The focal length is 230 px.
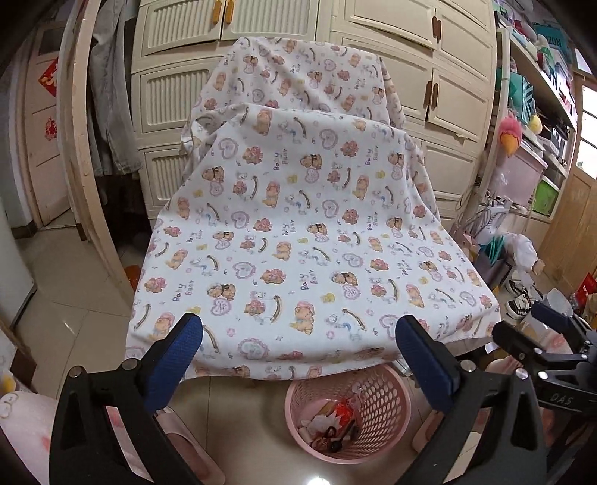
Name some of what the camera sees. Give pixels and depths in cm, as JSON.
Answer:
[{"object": "pink basket", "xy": [388, 392], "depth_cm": 39.5}, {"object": "cloth-covered bench", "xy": [306, 239], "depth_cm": 39.0}]

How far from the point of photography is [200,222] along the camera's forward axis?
1.295 feet

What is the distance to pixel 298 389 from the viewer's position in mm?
394

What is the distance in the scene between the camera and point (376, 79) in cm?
44.4

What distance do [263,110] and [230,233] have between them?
0.712 feet

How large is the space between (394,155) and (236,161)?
287mm

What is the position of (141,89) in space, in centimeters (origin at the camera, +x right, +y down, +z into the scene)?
(-43.8, -44.9, 41.4)

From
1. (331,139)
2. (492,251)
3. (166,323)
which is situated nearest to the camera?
(166,323)

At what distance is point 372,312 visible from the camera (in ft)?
0.882

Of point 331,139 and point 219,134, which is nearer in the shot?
point 219,134

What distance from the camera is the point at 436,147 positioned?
686 mm

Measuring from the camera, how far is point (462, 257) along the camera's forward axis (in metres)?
0.381

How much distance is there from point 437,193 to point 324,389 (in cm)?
83.6

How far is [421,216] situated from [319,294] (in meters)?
0.314

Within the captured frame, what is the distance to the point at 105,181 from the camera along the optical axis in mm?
624

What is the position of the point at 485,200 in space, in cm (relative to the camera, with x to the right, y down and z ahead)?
(86.4, -22.0, 77.3)

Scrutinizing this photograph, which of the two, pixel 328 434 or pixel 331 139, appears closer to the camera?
pixel 331 139

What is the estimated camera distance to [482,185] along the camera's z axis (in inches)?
29.83
